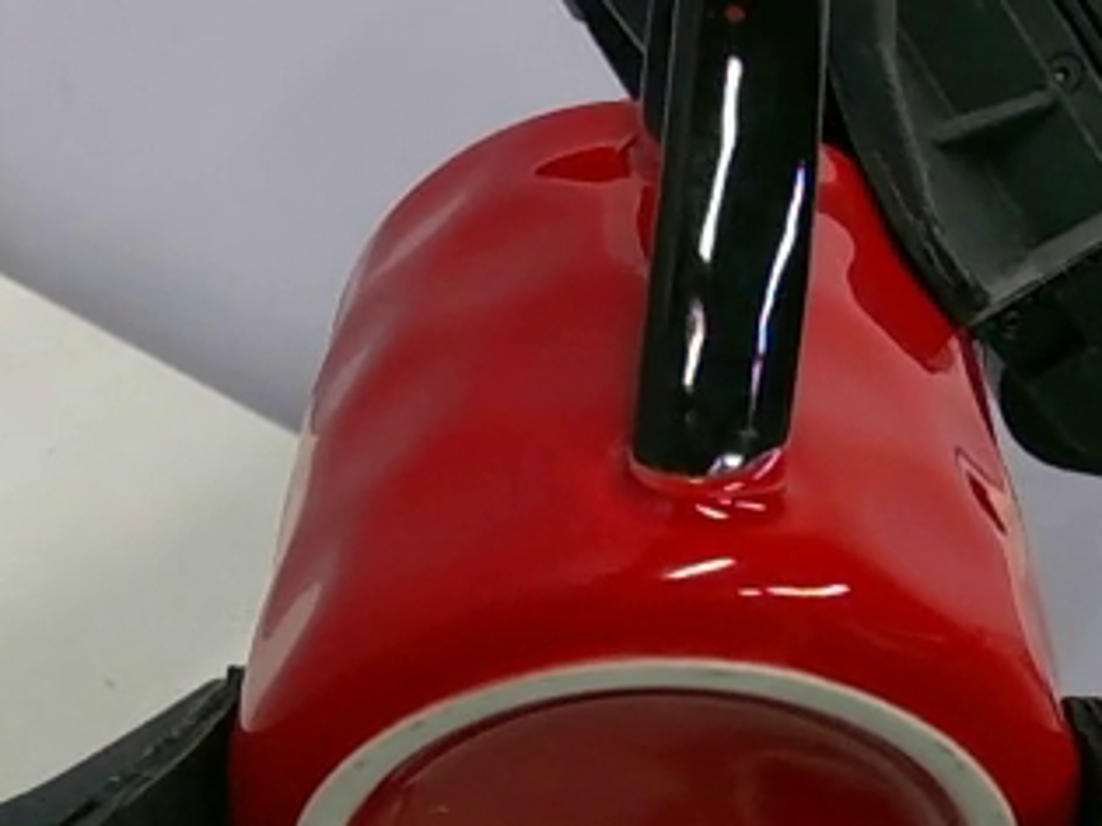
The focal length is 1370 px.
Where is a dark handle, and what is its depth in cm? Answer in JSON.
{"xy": [736, 26], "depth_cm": 10.9}
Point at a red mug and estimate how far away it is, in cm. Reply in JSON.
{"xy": [655, 768], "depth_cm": 12.2}
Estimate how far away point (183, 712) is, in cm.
13.4
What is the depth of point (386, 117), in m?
0.734
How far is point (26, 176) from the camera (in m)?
0.787
